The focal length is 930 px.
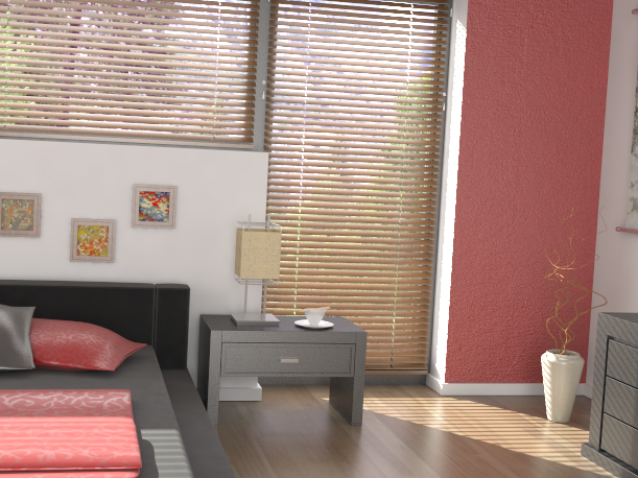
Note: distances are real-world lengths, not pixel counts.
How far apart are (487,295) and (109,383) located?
2.20m

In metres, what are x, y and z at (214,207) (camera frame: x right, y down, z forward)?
(-0.50, -0.15, 4.36)

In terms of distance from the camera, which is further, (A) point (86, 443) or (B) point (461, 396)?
(B) point (461, 396)

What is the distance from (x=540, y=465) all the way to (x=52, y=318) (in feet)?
7.05

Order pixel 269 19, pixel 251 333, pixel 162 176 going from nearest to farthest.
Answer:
pixel 251 333 < pixel 162 176 < pixel 269 19

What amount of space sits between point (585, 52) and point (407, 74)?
926 mm

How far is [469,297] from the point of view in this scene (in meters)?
4.82

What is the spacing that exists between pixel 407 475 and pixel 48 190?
203 cm

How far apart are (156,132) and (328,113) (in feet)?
2.94

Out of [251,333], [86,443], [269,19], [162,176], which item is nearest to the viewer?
[86,443]

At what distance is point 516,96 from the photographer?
15.7 ft

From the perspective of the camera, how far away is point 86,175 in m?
4.21

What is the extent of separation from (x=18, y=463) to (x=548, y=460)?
227 centimetres

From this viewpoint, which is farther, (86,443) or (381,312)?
(381,312)

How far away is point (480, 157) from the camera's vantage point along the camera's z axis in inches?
188

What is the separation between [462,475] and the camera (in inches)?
141

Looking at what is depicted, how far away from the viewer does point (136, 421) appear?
9.66 ft

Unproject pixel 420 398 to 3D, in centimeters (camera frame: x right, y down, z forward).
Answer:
(51, 81, 474)

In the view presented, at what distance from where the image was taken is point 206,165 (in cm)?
434

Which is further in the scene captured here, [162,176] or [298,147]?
[298,147]

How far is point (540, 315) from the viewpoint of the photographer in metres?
4.93

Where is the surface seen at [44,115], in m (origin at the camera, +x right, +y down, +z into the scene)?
(-1.32, -0.60, 4.40)

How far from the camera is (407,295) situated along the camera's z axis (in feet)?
16.2
